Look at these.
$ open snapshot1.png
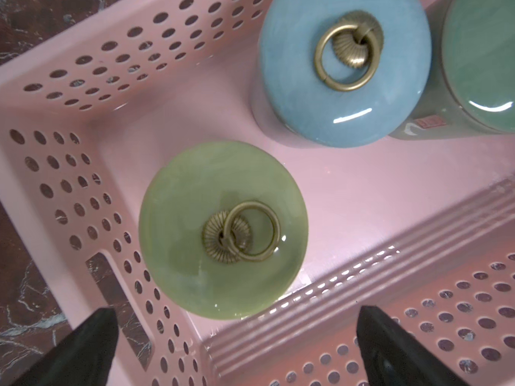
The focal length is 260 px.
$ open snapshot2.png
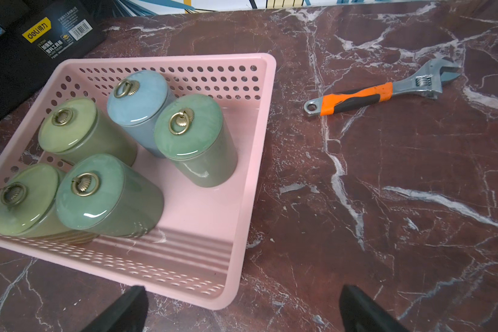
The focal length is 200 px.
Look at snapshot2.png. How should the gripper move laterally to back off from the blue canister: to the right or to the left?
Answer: right
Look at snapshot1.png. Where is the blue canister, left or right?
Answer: right
